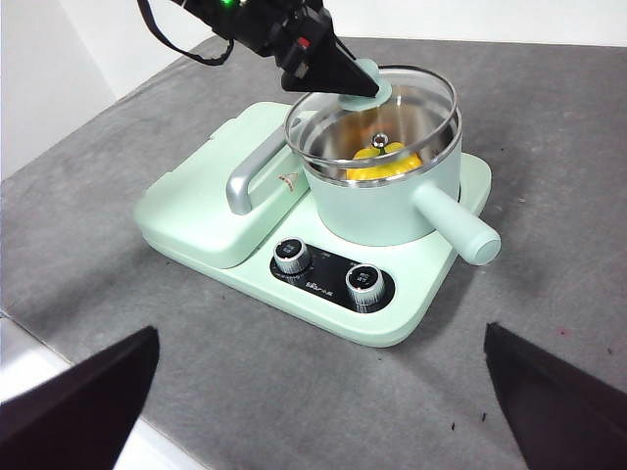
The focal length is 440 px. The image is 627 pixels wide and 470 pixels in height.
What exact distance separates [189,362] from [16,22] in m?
1.32

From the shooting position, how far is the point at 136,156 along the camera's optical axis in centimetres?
77.2

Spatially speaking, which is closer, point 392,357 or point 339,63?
point 339,63

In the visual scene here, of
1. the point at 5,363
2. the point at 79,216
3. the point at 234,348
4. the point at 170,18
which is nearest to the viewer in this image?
the point at 234,348

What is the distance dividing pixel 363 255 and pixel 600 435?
1.169 ft

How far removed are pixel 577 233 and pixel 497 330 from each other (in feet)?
1.36

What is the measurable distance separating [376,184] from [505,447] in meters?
0.23

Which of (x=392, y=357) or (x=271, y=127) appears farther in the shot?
(x=271, y=127)

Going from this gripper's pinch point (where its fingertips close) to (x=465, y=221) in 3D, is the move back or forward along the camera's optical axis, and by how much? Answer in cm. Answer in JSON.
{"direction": "forward", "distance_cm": 22.5}

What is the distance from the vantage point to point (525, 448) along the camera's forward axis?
10.3 centimetres

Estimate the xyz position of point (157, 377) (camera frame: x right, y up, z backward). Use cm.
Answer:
(-16.7, -14.7, -45.2)

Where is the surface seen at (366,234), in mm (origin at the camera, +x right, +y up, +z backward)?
(44, -1, -428)

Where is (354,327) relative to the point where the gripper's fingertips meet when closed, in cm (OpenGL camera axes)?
(2.7, -5.2, -25.8)

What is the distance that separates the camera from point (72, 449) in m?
0.09

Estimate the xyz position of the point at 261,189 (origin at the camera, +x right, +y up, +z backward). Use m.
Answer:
(-0.065, 0.048, -0.473)

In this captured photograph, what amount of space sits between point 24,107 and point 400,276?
142.1 centimetres

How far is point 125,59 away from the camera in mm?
1381

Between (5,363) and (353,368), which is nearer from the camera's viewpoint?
(353,368)

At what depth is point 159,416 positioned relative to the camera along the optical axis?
1.383 ft

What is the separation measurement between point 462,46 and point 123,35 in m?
1.01

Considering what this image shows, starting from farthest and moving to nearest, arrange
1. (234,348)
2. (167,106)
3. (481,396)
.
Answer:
(167,106)
(234,348)
(481,396)

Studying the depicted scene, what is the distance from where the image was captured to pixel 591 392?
0.08 meters

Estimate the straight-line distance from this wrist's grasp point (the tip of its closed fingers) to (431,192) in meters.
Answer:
0.29

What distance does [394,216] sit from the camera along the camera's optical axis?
15.92 inches

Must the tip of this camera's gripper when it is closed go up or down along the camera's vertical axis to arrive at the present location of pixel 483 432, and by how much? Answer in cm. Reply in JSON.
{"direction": "down", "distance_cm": 12.8}

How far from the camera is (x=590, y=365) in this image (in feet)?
1.22

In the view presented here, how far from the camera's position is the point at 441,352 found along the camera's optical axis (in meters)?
0.41
